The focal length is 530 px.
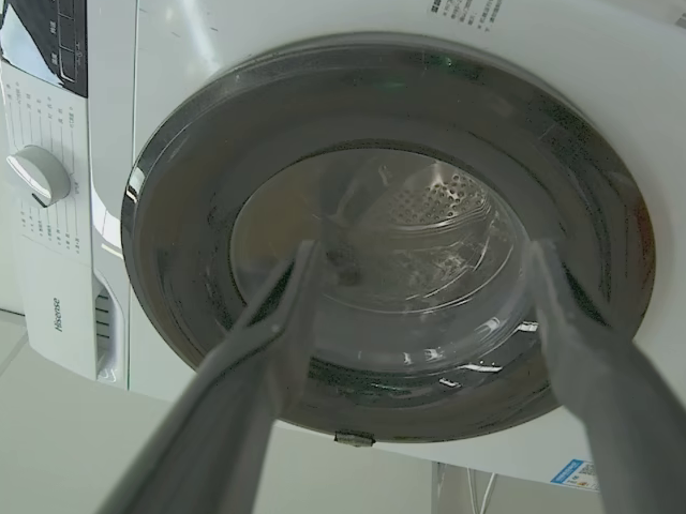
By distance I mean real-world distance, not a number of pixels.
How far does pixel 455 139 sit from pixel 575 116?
3.57 inches

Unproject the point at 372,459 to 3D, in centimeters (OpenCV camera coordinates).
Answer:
(8.3, 56.1, 150.7)

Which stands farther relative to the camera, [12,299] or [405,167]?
[12,299]

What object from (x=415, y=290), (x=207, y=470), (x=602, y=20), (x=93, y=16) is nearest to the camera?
(x=207, y=470)

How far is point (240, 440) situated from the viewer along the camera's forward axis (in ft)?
0.259

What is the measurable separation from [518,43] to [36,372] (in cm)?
132.0

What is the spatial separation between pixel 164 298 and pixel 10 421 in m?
0.896

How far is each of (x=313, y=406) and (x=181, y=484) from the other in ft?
1.965

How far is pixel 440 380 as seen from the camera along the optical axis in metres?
0.624

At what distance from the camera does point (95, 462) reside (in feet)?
3.903

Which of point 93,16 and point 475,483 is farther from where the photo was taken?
point 475,483

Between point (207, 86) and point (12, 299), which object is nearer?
point (207, 86)

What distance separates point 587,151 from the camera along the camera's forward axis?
1.228ft

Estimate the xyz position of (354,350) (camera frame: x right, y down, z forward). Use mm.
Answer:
(14, 112, 651)

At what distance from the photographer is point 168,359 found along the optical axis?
2.179 feet

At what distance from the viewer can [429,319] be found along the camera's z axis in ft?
2.101

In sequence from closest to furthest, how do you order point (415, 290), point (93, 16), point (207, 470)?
point (207, 470)
point (93, 16)
point (415, 290)

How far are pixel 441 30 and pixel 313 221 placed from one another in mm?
243

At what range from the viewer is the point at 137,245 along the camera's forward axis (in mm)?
504

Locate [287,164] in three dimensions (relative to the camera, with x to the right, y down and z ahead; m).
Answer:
(-0.046, -0.079, 0.454)

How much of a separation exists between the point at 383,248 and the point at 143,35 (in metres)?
0.302

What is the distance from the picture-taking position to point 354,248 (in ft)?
1.923

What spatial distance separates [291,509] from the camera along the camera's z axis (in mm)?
1388
